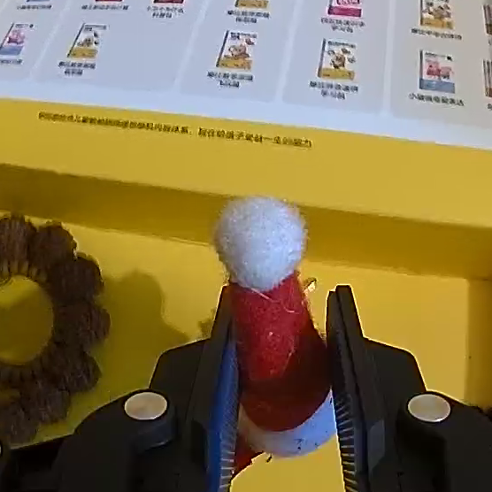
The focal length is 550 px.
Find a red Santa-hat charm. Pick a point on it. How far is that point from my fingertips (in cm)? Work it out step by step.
Where the fingertips would meet: at (289, 318), depth ≈ 12.9 cm
Red Santa-hat charm: at (286, 395), depth ≈ 10.7 cm
Ahead = object depth - fingertip depth = 10.7 - 12.9 = -2.2 cm
Right of the fingertips ≈ -0.1 cm
Down from the fingertips ≈ 1.1 cm
Total distance = sqrt(ahead^2 + right^2 + down^2) = sqrt((-2.2)^2 + (-0.1)^2 + 1.1^2) = 2.5 cm
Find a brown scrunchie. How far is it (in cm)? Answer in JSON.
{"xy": [11, 248], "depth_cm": 20.5}
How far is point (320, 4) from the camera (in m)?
0.206
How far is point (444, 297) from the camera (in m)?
0.200
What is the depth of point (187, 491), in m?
0.066
